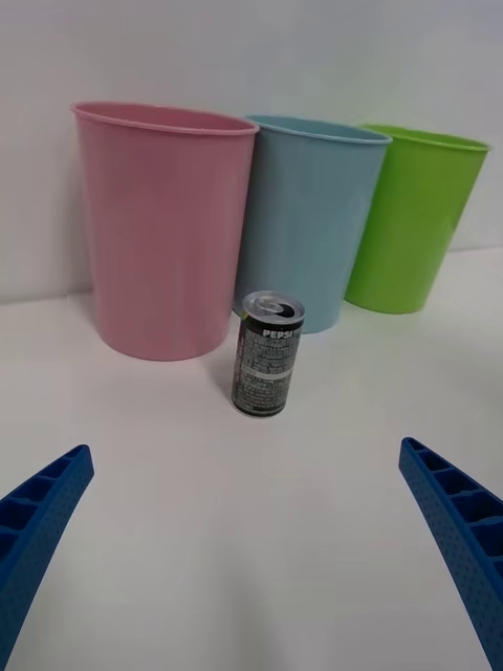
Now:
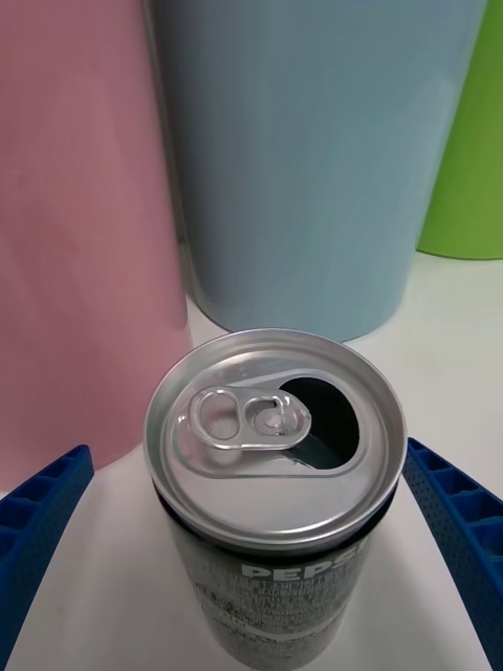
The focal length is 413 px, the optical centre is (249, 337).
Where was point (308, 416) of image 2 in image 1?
[282, 309]
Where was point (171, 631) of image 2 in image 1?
[219, 405]
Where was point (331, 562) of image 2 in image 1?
[283, 335]
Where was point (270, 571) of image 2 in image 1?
[269, 333]
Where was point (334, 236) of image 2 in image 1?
[303, 280]
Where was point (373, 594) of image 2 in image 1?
[295, 407]
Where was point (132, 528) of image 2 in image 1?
[202, 379]
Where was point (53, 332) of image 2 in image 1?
[196, 290]
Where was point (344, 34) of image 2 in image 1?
[313, 208]
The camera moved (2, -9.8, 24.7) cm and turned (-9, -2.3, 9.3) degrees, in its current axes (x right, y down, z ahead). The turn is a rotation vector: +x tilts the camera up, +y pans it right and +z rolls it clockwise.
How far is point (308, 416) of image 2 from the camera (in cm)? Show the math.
Match in image 1: (282, 309)
Lens distortion: small
Without the rotation = (282, 309) rotated by (9, 2.3, -9.3) degrees = (289, 236)
Parallax in y = 236 - 416 = -180 px
Pixels from centre = 236 - 337 = -101 px
Depth = (focal length * move down - pixels from centre * move ahead) / parallax = (413 * (-9.8) - (-101) * 24.7) / (-180) = (-4047.4 - (-2494.7)) / (-180) = -1552.7 / (-180) = 8.6 cm
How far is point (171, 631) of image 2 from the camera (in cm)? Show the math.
Match in image 1: (219, 405)
Lens distortion: small
Without the rotation = (219, 405) rotated by (9, 2.3, -9.3) degrees = (242, 342)
Parallax in y = 342 - 631 = -289 px
Pixels from centre = 342 - 337 = 5 px
Depth = (focal length * move down - pixels from centre * move ahead) / parallax = (413 * (-9.8) - 5 * 24.7) / (-289) = (-4047.4 - 123.5) / (-289) = -4170.9 / (-289) = 14.4 cm
